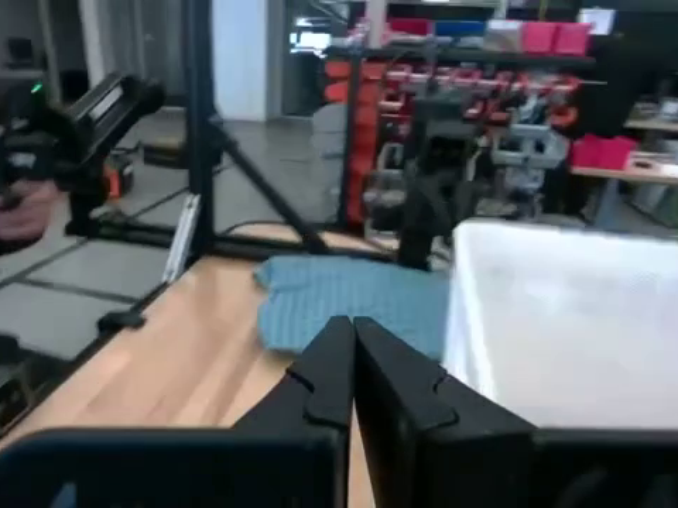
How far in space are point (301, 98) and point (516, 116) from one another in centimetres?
311.8

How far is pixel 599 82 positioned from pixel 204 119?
187.5cm

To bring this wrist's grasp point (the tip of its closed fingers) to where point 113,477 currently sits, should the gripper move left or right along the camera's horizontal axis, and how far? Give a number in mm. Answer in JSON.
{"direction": "left", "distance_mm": 20}

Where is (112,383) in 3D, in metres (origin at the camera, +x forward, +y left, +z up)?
(0.466, 0.240, -0.137)

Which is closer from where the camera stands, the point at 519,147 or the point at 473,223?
the point at 473,223

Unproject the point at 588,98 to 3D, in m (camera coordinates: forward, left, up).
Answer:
(1.982, -1.033, 0.651)

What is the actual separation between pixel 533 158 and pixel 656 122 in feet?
6.043

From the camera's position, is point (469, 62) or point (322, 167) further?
point (322, 167)

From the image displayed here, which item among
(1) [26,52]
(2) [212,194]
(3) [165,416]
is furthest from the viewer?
(1) [26,52]

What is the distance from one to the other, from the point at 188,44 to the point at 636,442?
71.8cm

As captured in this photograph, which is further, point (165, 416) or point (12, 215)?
point (12, 215)

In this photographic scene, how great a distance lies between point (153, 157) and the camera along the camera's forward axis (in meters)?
3.660

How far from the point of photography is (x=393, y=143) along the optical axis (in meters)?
2.255

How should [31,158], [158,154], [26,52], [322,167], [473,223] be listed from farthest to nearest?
[26,52]
[158,154]
[322,167]
[31,158]
[473,223]

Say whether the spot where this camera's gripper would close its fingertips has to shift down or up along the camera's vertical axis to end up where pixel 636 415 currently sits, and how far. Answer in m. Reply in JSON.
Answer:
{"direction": "down", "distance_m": 0.111}

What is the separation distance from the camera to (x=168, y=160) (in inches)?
143.19

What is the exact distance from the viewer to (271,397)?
2.59 inches

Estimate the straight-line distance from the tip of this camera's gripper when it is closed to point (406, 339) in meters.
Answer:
0.424

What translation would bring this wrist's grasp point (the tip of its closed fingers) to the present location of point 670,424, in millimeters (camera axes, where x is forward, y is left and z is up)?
(271, -259, -116)

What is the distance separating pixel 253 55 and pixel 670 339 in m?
4.766

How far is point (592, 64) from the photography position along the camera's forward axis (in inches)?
74.84

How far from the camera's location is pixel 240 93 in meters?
4.649

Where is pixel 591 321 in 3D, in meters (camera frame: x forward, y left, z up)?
(0.362, -0.191, -0.051)

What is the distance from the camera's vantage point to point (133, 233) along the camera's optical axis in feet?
2.609

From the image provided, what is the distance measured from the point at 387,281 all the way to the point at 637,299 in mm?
303

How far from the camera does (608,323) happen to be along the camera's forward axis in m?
0.362

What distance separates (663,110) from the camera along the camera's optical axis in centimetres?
325.1
